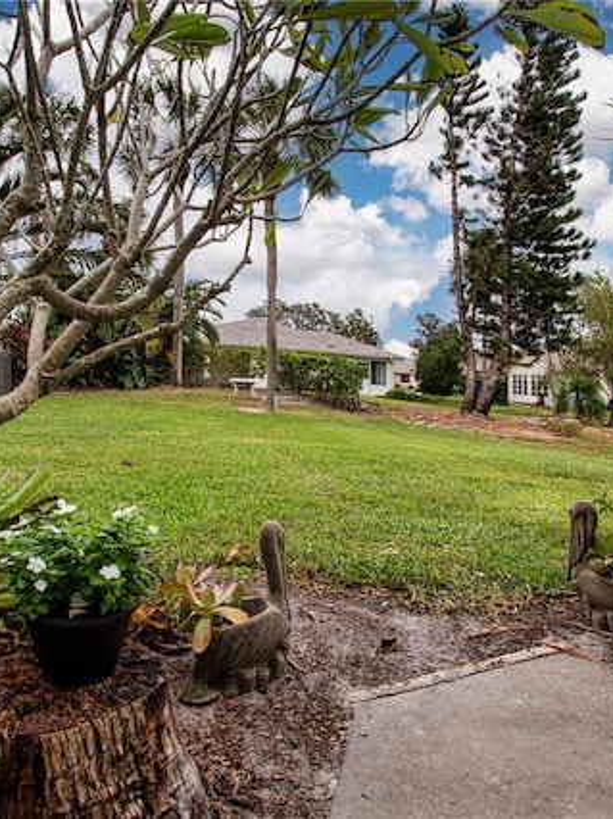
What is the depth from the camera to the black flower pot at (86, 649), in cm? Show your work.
Edge pixels: (29, 625), (129, 624)
Actual size parallel to the image plane ≈ 24.6 cm
Size in the image = √((129 − 29)² + (625 − 624)²) = 100 px
Focal length ≈ 590 px
Depth = focal length × actual size / size in the image = 590 × 24.6 / 100 = 145.1 cm
